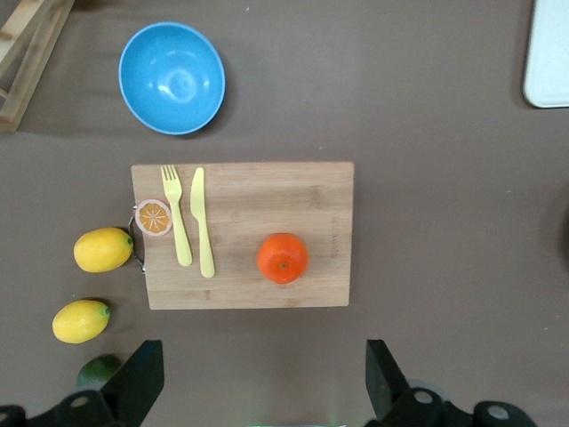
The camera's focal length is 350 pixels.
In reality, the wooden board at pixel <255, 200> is 32.0 centimetres wide.
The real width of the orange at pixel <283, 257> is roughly 7.4 centimetres.
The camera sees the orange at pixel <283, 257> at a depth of 48.8 centimetres.
